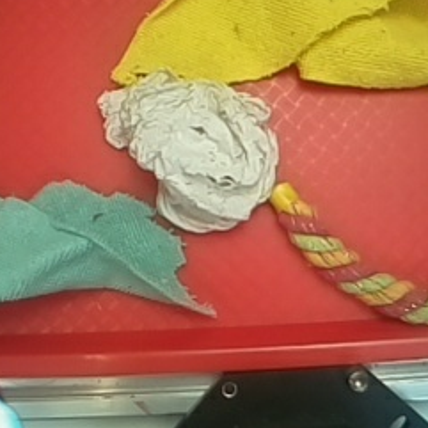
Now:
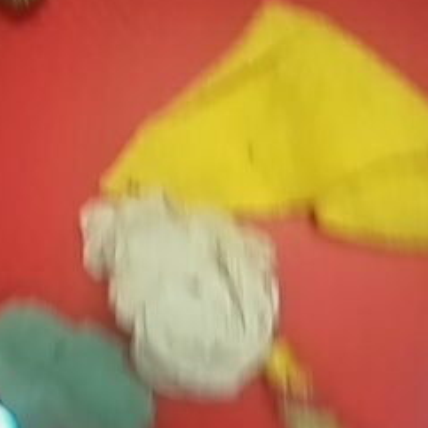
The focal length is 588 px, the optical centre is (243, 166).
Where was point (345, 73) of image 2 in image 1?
out of view
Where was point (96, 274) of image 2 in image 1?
[118, 143]
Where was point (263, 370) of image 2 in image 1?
[274, 212]
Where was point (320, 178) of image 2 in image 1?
[299, 41]
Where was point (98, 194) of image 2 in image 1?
[112, 86]
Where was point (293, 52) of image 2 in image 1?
out of view
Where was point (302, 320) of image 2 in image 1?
[302, 167]
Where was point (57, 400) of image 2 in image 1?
[101, 258]
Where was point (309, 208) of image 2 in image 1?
[295, 72]
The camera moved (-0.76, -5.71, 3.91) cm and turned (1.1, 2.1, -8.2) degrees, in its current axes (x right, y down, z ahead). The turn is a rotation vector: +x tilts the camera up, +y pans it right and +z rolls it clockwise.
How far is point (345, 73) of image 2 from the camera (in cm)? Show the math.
Same point in image 1: out of view, so can't triangulate
Estimated depth ≈ 25.4 cm
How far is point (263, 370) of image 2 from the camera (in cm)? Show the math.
Same point in image 1: (274, 212)
Lens distortion: small
Without the rotation = (274, 212) rotated by (-1.1, -2.1, 8.2) degrees = (245, 226)
Parallax in y = 226 - 370 = -144 px
Pixels from centre = 226 - 166 = 60 px
Depth = (focal length * move down - pixels from centre * move ahead) / parallax = (588 * (-5.71) - 60 * 3.91) / (-144) = (-3357.48 - 234.6) / (-144) = -3592.08 / (-144) = 24.9 cm
